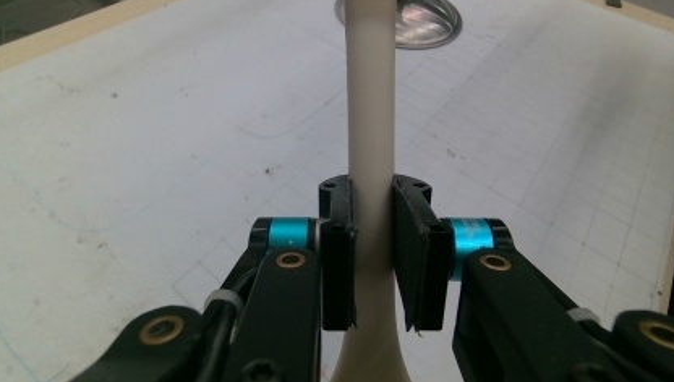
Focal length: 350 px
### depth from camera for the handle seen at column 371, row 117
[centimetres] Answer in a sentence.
Measured from the camera, the handle seen at column 371, row 117 is 9.2 centimeters away.

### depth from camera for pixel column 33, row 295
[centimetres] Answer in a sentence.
Measured from the camera, pixel column 33, row 295 is 19.6 centimeters away.

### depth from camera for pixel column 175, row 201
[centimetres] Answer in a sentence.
Measured from the camera, pixel column 175, row 201 is 23.9 centimeters away.

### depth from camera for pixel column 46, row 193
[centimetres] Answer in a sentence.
Measured from the camera, pixel column 46, row 193 is 23.4 centimeters away.

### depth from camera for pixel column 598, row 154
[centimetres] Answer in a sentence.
Measured from the camera, pixel column 598, row 154 is 30.0 centimeters away.

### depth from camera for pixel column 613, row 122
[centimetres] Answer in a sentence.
Measured from the camera, pixel column 613, row 122 is 32.7 centimeters away.

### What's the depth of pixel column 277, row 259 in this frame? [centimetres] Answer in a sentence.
The image puts pixel column 277, row 259 at a depth of 7.0 centimeters.

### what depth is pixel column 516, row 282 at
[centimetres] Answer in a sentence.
Pixel column 516, row 282 lies at roughly 6.4 centimeters from the camera.

